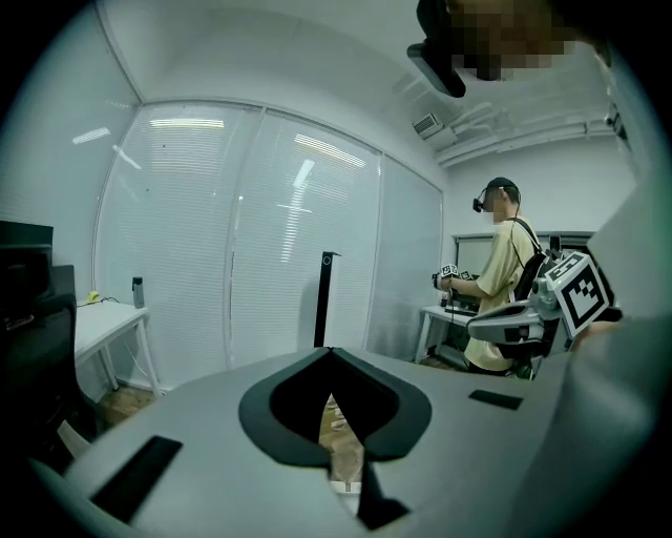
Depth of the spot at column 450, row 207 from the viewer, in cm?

about 198.1 cm

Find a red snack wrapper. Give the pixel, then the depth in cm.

I can't see the red snack wrapper here.

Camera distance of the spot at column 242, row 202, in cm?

about 92.9 cm

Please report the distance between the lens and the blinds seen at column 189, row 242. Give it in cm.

about 79.7 cm

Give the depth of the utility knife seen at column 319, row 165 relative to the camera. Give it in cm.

I don't see a utility knife.

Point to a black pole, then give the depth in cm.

column 324, row 299, 91.3 cm

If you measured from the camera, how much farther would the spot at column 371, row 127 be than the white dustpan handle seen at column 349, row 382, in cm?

I can't see the white dustpan handle here.

